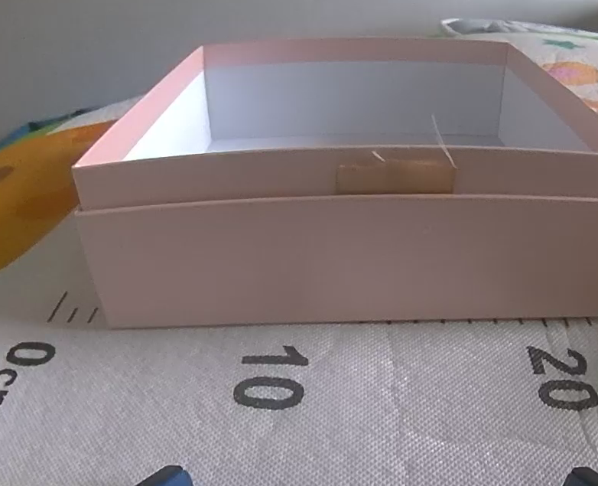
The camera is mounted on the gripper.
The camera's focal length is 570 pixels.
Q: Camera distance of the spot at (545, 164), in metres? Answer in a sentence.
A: Measured from the camera, the spot at (545, 164) is 0.176m away.
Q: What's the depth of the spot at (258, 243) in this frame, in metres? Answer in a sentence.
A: The spot at (258, 243) lies at roughly 0.193m from the camera.
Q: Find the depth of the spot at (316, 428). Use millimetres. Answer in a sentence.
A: From the lens, the spot at (316, 428) is about 166mm away.
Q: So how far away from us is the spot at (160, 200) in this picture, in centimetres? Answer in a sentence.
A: The depth of the spot at (160, 200) is 18.8cm.
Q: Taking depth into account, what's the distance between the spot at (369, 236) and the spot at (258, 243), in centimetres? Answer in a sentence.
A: The estimated distance from the spot at (258, 243) to the spot at (369, 236) is 3.7cm.
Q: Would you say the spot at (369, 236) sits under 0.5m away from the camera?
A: yes
